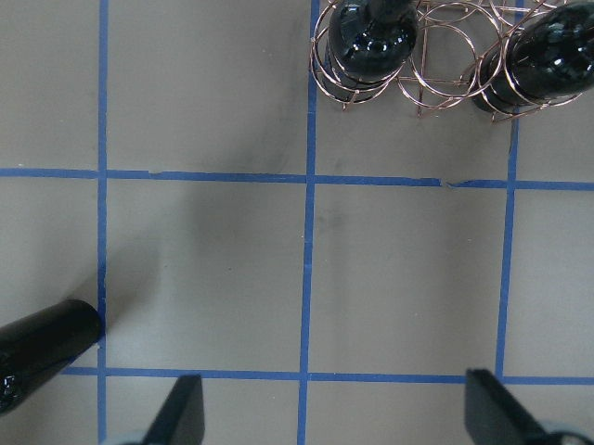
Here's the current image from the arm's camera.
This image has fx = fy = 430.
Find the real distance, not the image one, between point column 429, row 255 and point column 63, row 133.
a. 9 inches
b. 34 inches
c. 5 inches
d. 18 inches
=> d. 18 inches
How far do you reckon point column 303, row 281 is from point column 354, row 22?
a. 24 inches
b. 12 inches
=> b. 12 inches
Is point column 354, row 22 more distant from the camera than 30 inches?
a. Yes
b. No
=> b. No
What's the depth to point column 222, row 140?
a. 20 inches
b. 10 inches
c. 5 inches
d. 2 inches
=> a. 20 inches
